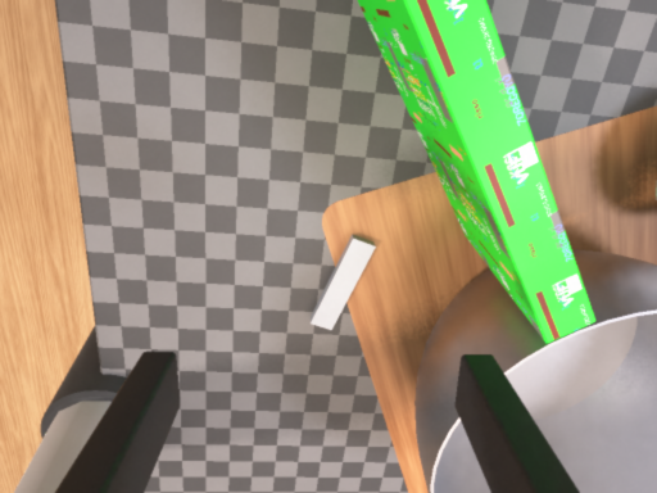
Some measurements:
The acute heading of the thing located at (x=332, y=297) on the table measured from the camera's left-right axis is 66 deg.
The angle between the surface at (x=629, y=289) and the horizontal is 88 deg.
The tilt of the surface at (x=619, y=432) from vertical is 22 deg.
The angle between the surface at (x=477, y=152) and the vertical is 89 deg.
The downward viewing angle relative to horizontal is 63 deg.
